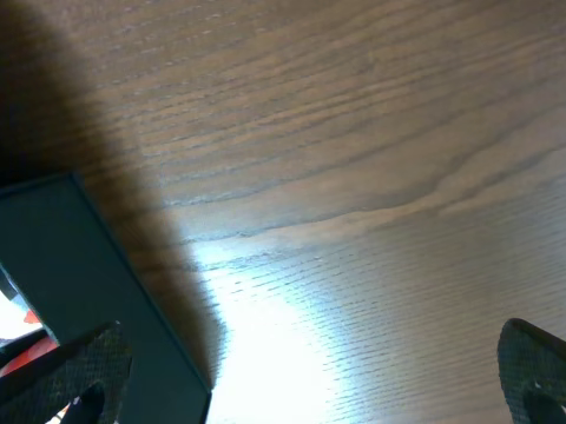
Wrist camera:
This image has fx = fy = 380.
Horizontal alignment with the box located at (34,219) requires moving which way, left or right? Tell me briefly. Left, I think.
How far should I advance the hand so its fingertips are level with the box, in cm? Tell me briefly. 9.5 centimetres along the approach axis.
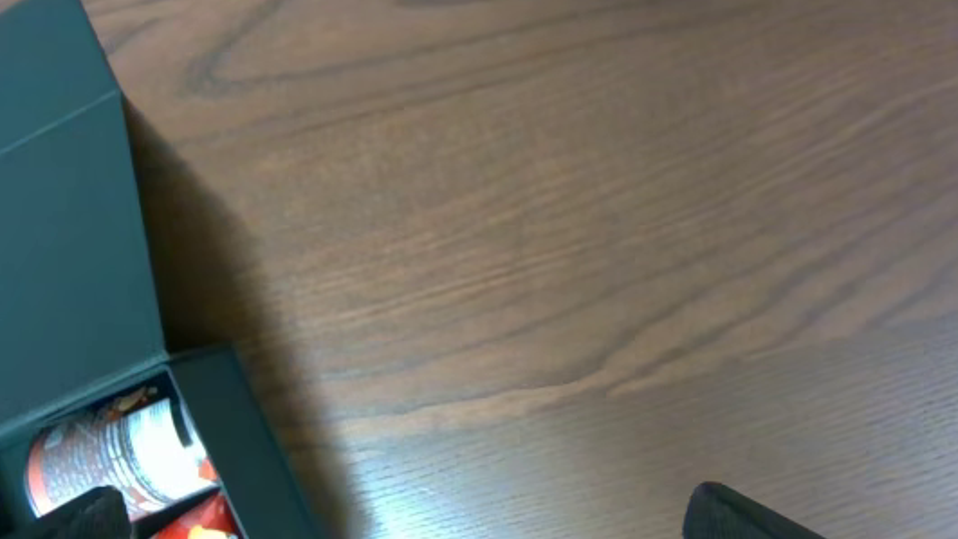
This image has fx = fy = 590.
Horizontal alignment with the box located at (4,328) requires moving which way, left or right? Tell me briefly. Left, I think.
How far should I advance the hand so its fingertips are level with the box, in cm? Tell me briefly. 20.6 centimetres along the approach axis.
